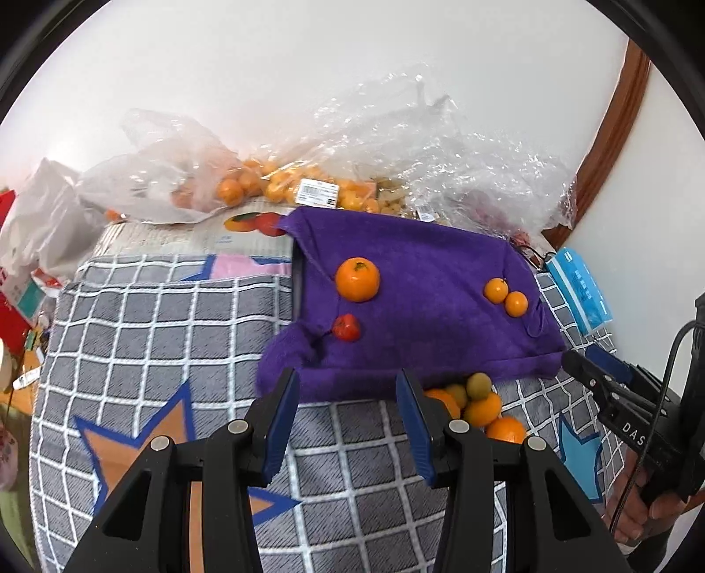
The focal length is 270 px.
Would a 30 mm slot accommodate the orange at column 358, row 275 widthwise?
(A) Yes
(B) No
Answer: B
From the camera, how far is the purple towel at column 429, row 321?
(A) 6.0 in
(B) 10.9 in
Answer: B
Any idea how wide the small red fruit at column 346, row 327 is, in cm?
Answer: 2.4 cm.
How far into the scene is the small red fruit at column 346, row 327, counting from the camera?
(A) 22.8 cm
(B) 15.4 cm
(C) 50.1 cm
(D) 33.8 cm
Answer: A
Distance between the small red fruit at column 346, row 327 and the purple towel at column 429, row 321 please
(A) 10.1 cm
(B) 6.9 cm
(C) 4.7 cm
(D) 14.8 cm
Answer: A
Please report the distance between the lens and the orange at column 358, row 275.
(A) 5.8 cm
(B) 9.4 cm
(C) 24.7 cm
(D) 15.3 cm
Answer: C
